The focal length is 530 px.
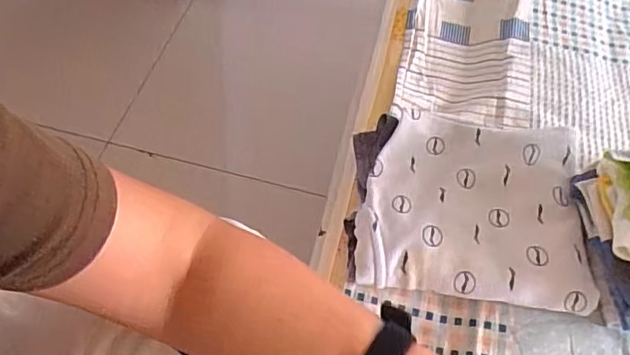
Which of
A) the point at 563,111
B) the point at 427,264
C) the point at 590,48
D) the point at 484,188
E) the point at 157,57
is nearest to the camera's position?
the point at 427,264

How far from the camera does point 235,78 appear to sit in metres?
1.611

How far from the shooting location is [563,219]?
0.465 meters

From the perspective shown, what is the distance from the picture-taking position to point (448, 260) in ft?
1.433

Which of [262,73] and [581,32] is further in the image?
[262,73]

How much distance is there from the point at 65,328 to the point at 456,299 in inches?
12.17

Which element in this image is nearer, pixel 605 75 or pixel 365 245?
pixel 365 245

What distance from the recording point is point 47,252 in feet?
0.844

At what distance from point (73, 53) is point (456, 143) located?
1262 mm

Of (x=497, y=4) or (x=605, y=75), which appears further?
(x=497, y=4)

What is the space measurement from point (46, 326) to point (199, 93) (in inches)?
49.44

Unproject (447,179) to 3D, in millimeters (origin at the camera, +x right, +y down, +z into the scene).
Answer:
(120, 2, 483)

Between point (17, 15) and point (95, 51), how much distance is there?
0.197 metres

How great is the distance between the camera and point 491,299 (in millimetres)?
438

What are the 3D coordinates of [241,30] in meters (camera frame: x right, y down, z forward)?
(-0.220, -0.441, 1.601)

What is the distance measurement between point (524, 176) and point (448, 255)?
0.373ft

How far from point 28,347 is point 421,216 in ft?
1.043

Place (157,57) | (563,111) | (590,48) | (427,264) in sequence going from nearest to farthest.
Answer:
(427,264) < (563,111) < (590,48) < (157,57)

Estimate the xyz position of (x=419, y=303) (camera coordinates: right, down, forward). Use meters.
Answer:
(0.089, 0.107, 0.454)

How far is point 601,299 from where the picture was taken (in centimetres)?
44.7

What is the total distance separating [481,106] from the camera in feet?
1.874

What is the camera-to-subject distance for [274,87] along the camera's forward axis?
1621 millimetres

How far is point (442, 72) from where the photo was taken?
62.0cm
